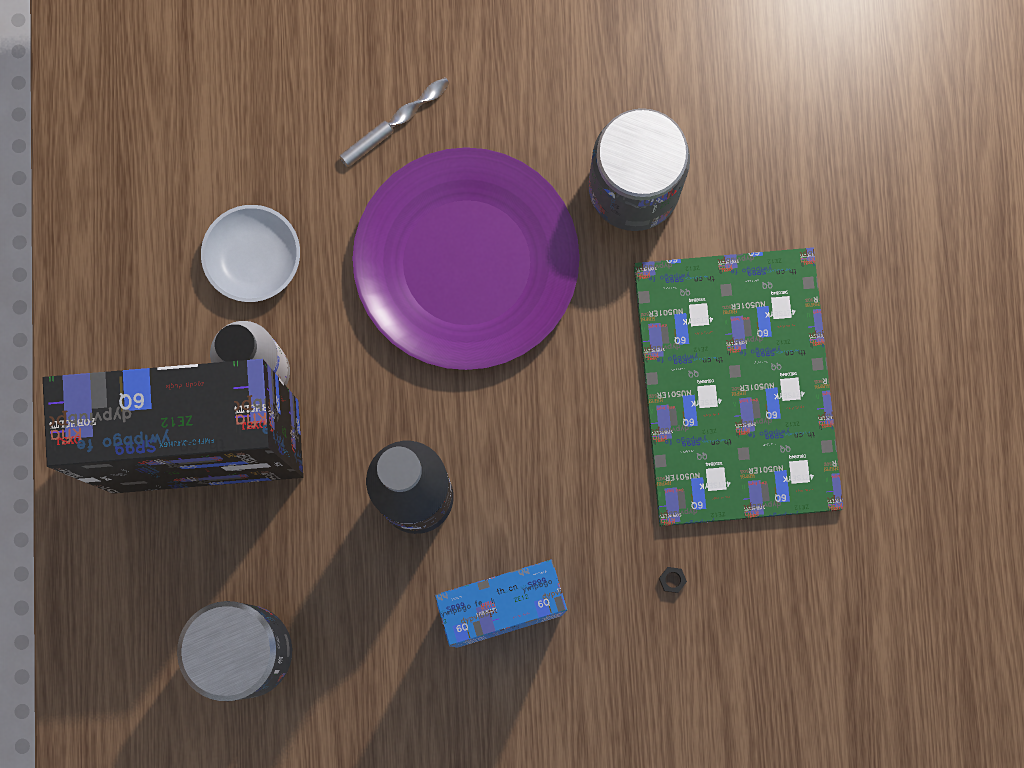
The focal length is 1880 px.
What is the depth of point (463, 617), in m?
1.336
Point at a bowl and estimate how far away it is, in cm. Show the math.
Location: (250, 253)
Endpoints: (201, 253), (299, 253)
Span in pixels = 299 - 201 = 98 px
Physical span ≈ 8.0 cm
Depth = focal length × physical span / span in pixels = 1880 × 8.0 / 98 = 153.5 cm
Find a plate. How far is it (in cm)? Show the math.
Location: (466, 258)
Endpoints: (386, 337), (545, 179)
Span in pixels = √((545 - 386)² + (337 - 179)²) = 224 px
Physical span ≈ 18.4 cm
Depth = focal length × physical span / span in pixels = 1880 × 18.4 / 224 = 154.4 cm
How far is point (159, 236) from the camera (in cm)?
155.7
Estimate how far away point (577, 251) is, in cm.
153.1
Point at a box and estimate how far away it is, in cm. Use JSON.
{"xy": [173, 426], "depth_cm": 131.5}
